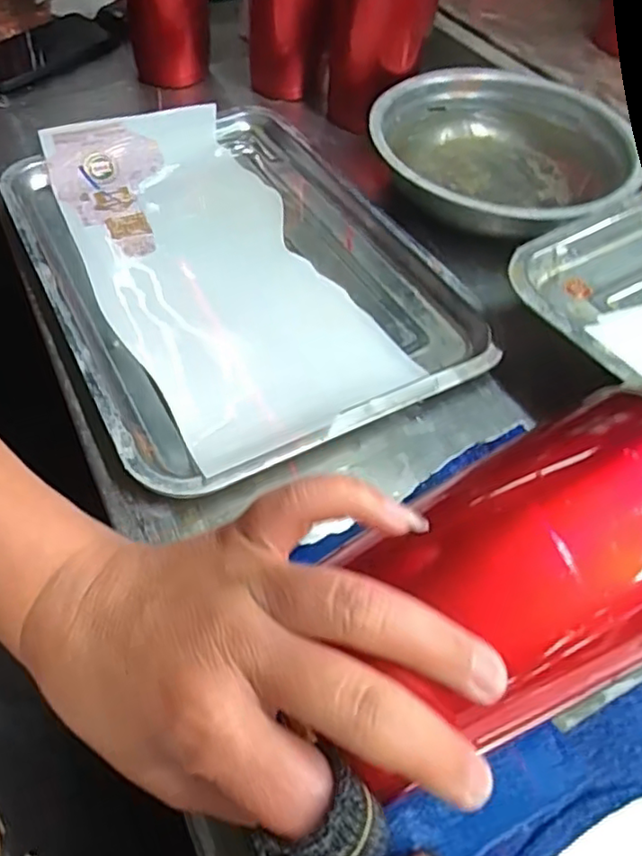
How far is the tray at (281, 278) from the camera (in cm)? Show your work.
Endpoints: (54, 126), (216, 493)
Physical size ≈ 29.2 cm
Apparent size = √((216 − 54)² + (493 − 126)²) = 401 px
Focal length ≈ 620 px
Distance from the camera = focal length × physical size ÷ apparent size = 620 × 29.2 ÷ 401 = 45.1 cm
